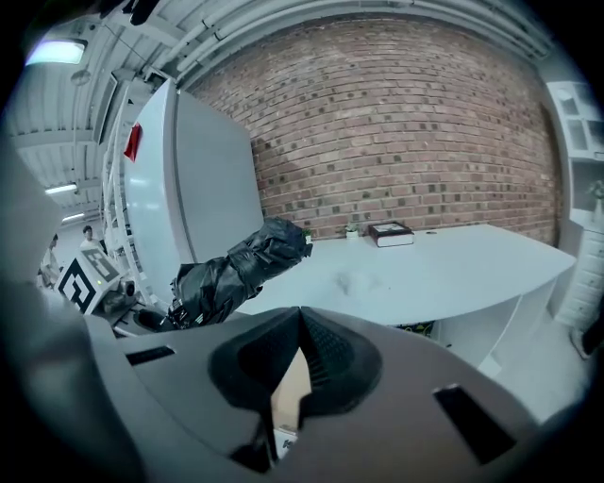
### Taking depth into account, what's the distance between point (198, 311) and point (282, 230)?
15cm.

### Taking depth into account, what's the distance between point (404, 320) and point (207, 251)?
57cm.

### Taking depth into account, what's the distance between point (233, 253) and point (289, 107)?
96cm.

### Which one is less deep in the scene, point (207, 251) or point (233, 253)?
Point (233, 253).

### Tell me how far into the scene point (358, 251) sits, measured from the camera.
56cm.

